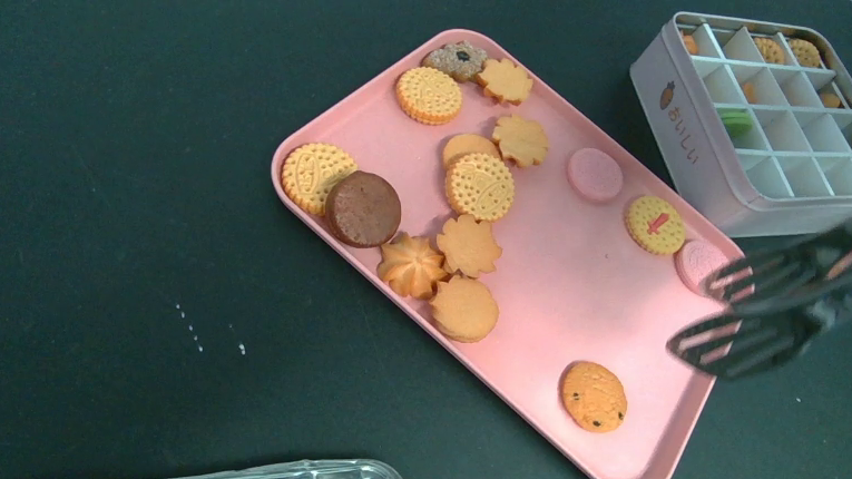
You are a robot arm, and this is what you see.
Question: To swap the places of the dark brown cookie at (364, 211) and the pale pink cookie at (594, 173), which way in the image must the dark brown cookie at (364, 211) move, right or left?
Answer: right

Question: To approach the pale pink cookie at (594, 173), should a gripper at the image's centre head left or right in the picture?
Answer: right

